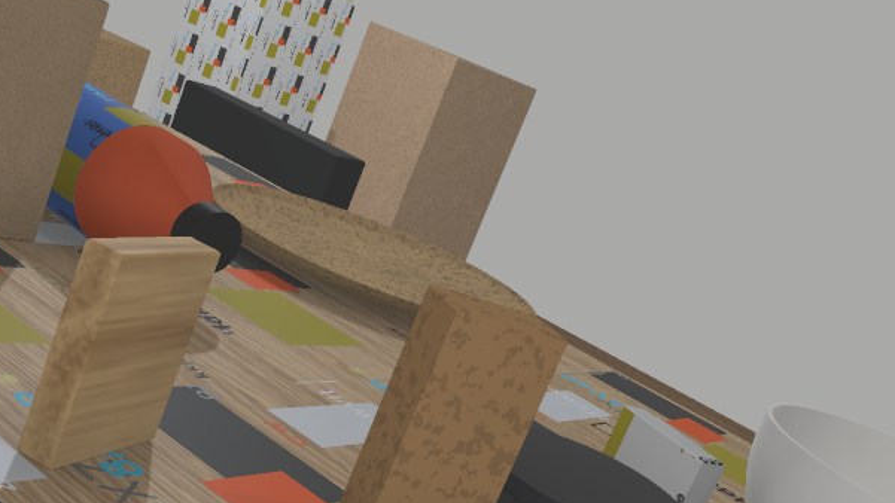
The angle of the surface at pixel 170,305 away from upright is 0 degrees.
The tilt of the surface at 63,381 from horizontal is 90 degrees.
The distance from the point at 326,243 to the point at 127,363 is 0.432 metres.
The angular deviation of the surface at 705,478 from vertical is 0 degrees.
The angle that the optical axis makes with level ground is 9 degrees.
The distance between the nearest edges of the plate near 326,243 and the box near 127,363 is 0.264 metres.
